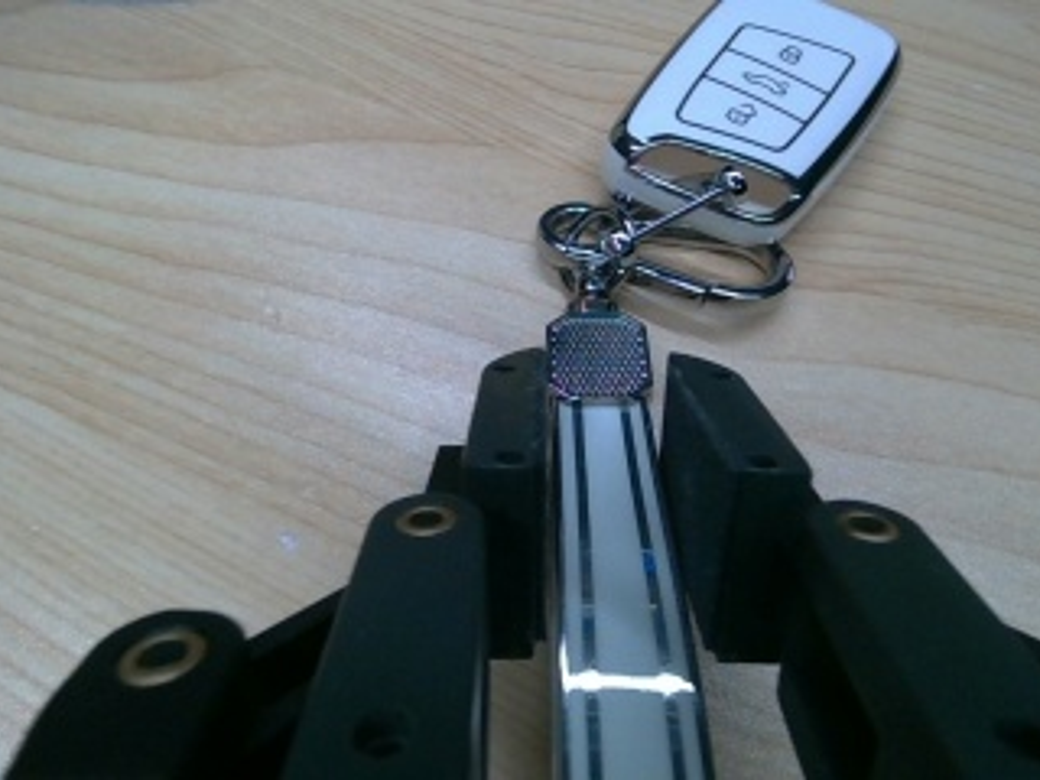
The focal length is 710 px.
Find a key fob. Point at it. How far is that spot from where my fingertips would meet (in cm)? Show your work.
Where the fingertips would meet: pixel (603, 430), depth ≈ 11.2 cm
Key fob: pixel (765, 89), depth ≈ 12.8 cm
Forward = object depth - fingertip depth = 12.8 - 11.2 = 1.6 cm
Right of the fingertips ≈ 3.1 cm
Down from the fingertips ≈ -6.1 cm
Distance = √(forward² + right² + down²) = √(1.6² + 3.1² + (-6.1)²) = 7.0 cm
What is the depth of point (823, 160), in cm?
12.3
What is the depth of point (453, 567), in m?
0.064
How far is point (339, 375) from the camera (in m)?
0.119
